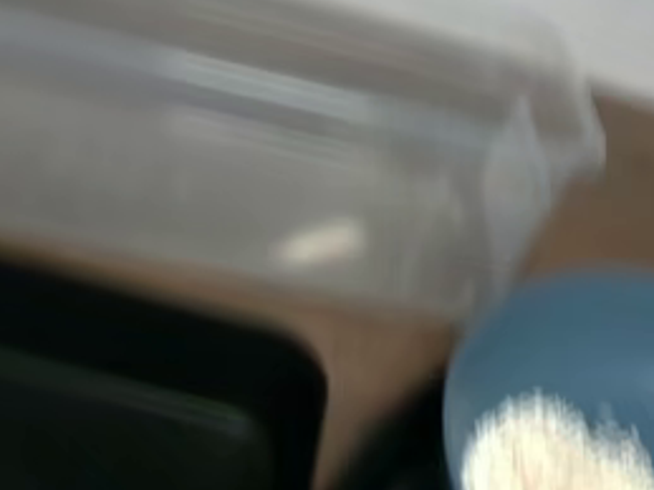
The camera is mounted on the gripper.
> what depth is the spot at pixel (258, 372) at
27.6cm
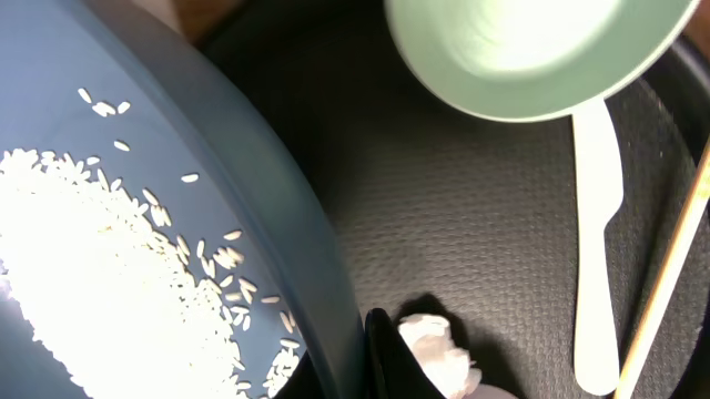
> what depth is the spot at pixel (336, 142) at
22.1cm
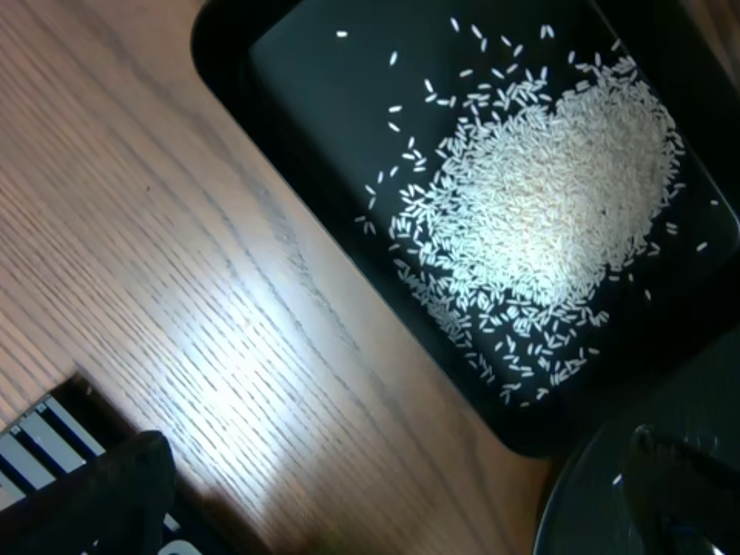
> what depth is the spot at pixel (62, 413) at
27.6cm
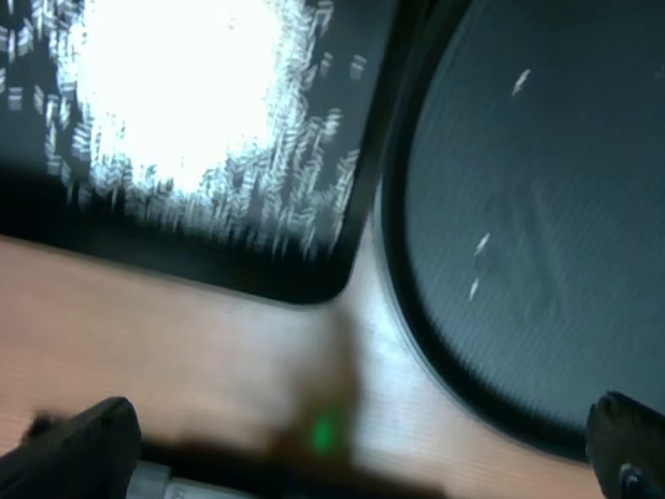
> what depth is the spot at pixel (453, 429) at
31.8cm
